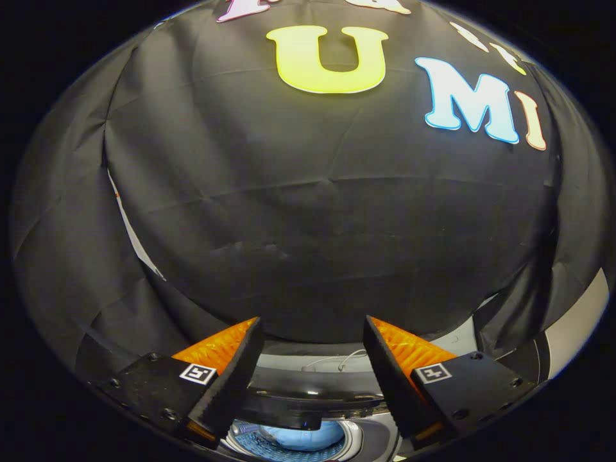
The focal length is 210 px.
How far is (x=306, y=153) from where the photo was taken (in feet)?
1.665

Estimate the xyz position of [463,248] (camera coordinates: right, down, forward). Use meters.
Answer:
(0.571, 0.066, 0.620)

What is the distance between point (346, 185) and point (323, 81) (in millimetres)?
340

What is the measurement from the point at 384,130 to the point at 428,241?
0.429 meters

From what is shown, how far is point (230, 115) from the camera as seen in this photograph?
1.398 ft

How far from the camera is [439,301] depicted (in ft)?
2.565

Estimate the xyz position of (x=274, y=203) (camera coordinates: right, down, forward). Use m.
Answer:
(-0.092, -0.088, 0.566)

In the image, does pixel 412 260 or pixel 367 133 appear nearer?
pixel 367 133

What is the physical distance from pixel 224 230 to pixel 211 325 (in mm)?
485

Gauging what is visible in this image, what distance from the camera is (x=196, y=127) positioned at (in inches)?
16.35

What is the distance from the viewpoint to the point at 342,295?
739 mm

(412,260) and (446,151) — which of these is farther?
(412,260)

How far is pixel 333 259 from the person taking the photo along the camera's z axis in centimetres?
65.8

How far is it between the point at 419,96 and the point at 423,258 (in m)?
0.609

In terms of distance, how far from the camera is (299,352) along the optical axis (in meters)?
0.907

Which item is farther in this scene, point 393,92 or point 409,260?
point 409,260

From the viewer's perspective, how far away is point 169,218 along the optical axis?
0.502 m
